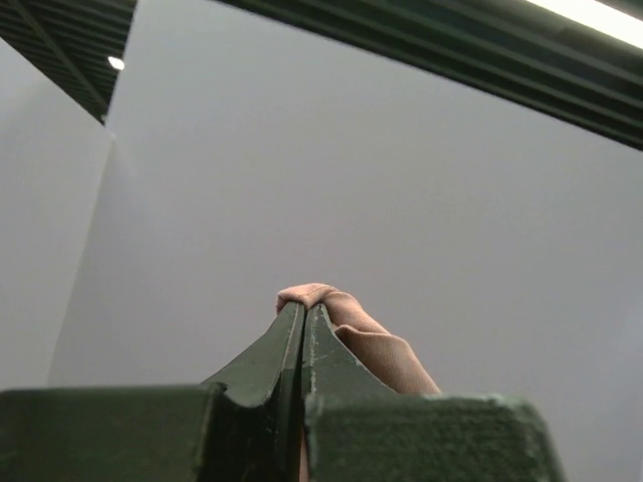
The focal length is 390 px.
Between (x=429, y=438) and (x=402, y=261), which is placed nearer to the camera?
(x=429, y=438)

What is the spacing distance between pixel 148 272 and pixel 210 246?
0.101m

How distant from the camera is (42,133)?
0.430m

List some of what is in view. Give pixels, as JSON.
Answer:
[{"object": "cloth", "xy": [351, 331]}]

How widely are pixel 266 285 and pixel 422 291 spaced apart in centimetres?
25.2

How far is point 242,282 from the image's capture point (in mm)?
602

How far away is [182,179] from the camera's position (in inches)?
23.16

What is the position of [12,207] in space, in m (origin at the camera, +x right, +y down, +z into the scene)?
(-0.335, -0.039, 0.411)

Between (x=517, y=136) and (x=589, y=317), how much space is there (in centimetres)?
34.1

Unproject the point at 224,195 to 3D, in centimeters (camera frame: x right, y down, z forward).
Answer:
(-15.8, -7.5, 59.7)

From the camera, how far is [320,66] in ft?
1.987

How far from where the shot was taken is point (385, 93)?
0.620 m

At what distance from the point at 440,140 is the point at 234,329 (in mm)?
446

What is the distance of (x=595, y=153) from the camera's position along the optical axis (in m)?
0.668

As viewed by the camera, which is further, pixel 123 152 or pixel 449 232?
pixel 449 232

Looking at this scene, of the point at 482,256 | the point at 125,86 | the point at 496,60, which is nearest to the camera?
the point at 125,86

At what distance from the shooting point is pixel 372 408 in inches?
1.35

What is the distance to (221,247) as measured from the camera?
598 millimetres
